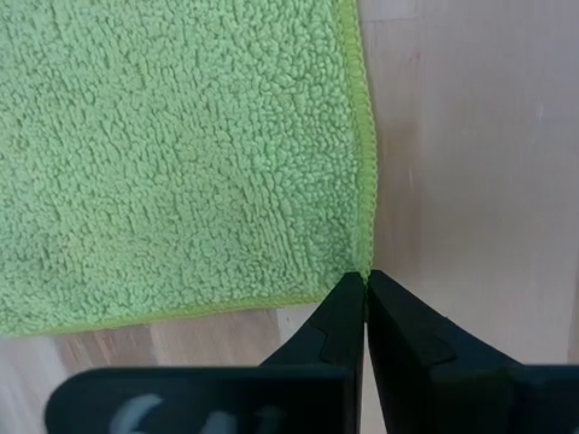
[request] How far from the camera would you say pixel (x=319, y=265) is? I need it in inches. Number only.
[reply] 4.6
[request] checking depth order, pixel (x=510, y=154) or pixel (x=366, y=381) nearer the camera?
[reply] pixel (x=510, y=154)
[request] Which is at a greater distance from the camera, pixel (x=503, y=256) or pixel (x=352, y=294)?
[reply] pixel (x=503, y=256)
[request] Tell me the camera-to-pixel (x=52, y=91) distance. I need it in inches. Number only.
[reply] 4.6
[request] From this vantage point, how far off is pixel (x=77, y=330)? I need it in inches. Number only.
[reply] 5.4
